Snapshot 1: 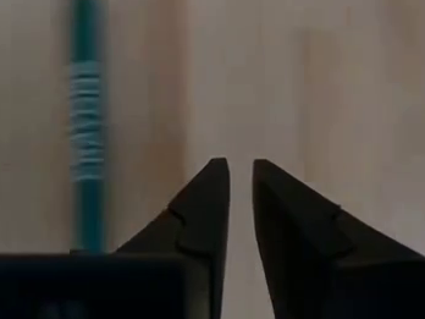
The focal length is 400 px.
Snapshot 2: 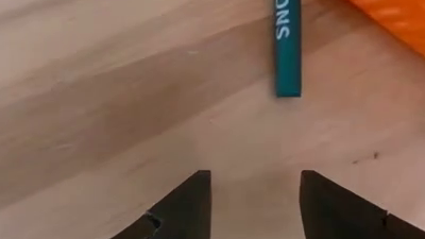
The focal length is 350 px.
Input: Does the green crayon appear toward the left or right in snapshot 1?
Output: left
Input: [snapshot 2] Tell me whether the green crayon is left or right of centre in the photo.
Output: right
